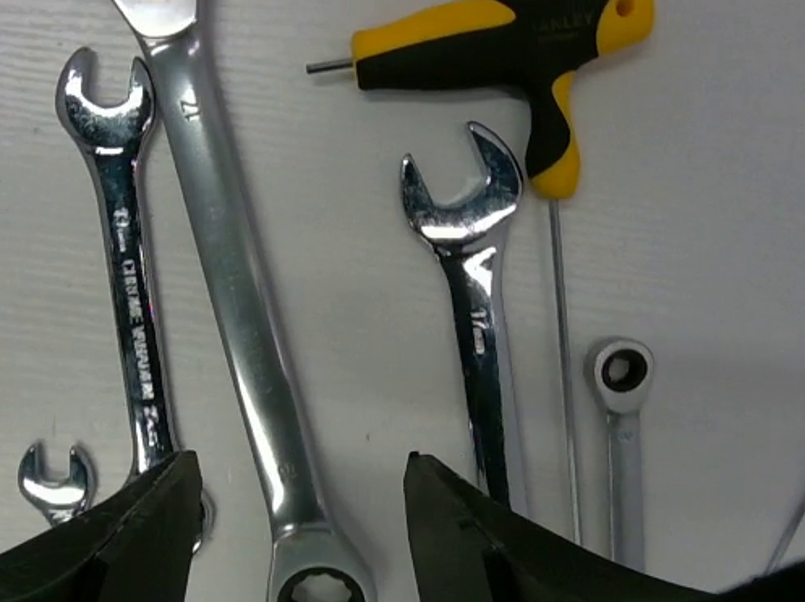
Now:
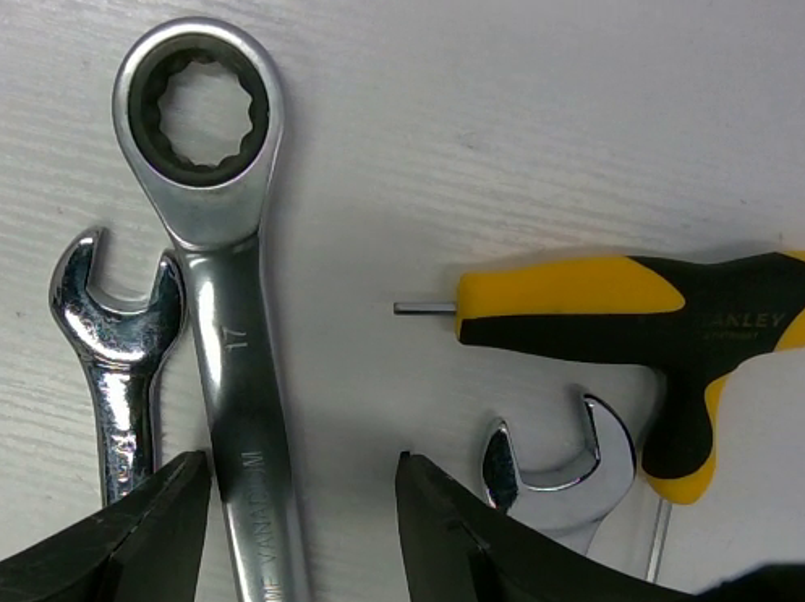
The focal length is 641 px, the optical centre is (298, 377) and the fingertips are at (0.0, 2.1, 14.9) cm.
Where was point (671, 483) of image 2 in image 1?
[546, 174]
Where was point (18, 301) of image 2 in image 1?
[33, 119]
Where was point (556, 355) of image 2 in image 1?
[435, 87]
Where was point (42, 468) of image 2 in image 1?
[62, 255]
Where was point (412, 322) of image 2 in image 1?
[323, 83]
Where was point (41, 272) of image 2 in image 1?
[47, 91]
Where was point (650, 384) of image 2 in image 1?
[522, 109]
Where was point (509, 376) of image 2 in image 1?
[407, 118]
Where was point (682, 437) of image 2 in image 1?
[544, 132]
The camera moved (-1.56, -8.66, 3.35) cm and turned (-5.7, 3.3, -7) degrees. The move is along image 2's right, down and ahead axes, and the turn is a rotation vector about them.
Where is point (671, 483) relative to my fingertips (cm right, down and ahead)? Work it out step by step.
Match in image 1: (546, 174)
Lens distortion: small
Without the rotation = (546, 174) rotated by (5.7, -3.3, 7) degrees = (539, 137)
Disparity in y = 137 - 483 = -346 px
Pixels from centre = 137 - 377 = -240 px
Depth = (focal length * move down - pixels from centre * move ahead) / disparity = (641 * (-8.66) - (-240) * 3.35) / (-346) = (-5551.06 - (-804)) / (-346) = -4747.06 / (-346) = 13.7 cm
Right of the camera = (x - centre x) * depth / focal length = (671 - 298) * 13.7 / 641 = 8.0 cm
Down from the camera = (y - centre y) * depth / focal length = (483 - 377) * 13.7 / 641 = 2.3 cm
From the fingertips = (right, down, depth) - fingertips = (8.0, 2.3, 13.7) - (0.0, 2.1, 14.9) = (8.0, 0.2, -1.2) cm
Between the fingers? no
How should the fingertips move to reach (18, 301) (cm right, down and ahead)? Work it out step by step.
Match in image 1: (33, 119)
Lens distortion: small
Without the rotation = (33, 119) rotated by (5.7, -3.3, 7) degrees = (14, -2)
Disparity in y = -2 - 301 = -303 px
Pixels from centre = -2 - 377 = -379 px
Depth = (focal length * move down - pixels from centre * move ahead) / disparity = (641 * (-8.66) - (-379) * 3.35) / (-303) = (-5551.06 - (-1269.65)) / (-303) = -4281.41 / (-303) = 14.1 cm
Right of the camera = (x - centre x) * depth / focal length = (18 - 298) * 14.1 / 641 = -6.2 cm
Down from the camera = (y - centre y) * depth / focal length = (301 - 377) * 14.1 / 641 = -1.7 cm
From the fingertips = (right, down, depth) - fingertips = (-6.2, -1.7, 14.1) - (0.0, 2.1, 14.9) = (-6.2, -3.8, -0.8) cm
Between the fingers? no
